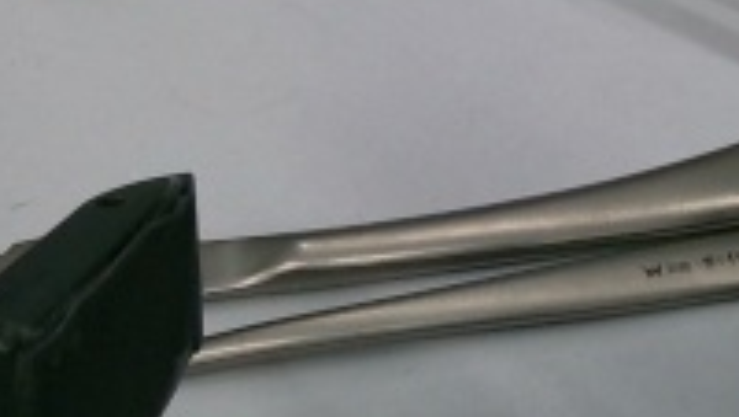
Straight-line distance, the spot at column 482, row 167 to the knife near column 545, row 212? (Unit: metres) Return JSON.

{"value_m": 0.019}

Straight-line distance, the spot at column 478, row 407 to the spot at column 145, row 370? (Unit: metres) Return JSON.

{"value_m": 0.068}

Straight-line distance, the spot at column 9, row 49 to the spot at column 157, row 289? (Unit: metres) Return JSON.

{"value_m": 0.150}

